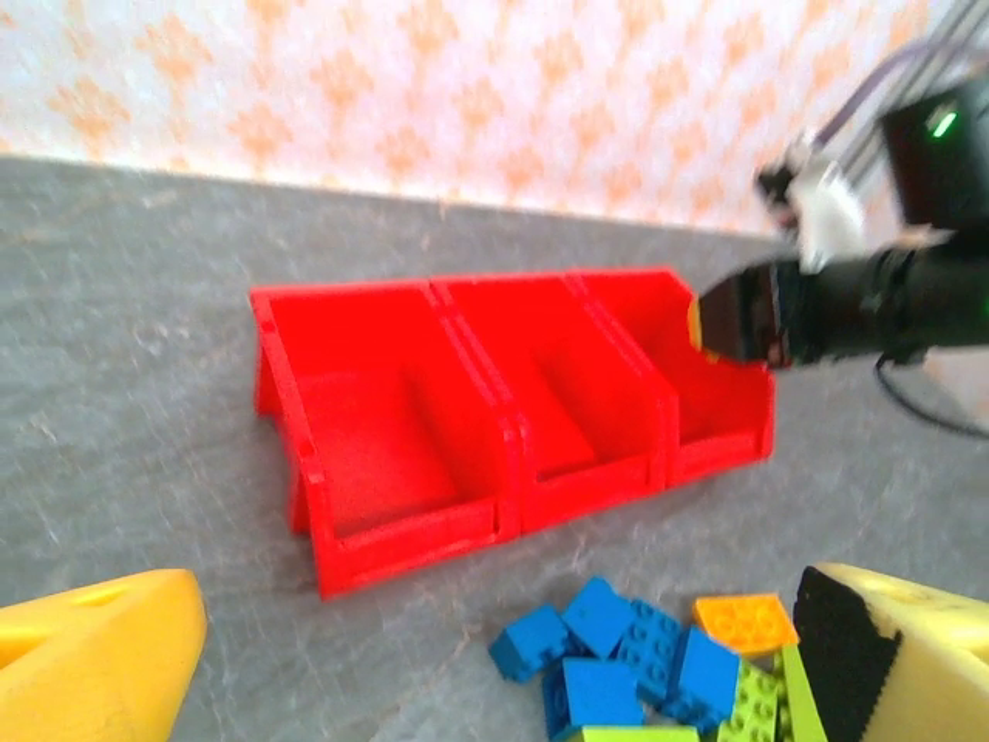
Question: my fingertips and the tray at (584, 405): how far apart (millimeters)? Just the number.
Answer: 374

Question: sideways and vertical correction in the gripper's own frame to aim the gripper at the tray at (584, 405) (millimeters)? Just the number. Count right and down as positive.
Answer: (68, 151)

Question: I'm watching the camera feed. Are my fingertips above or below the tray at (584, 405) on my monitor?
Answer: below

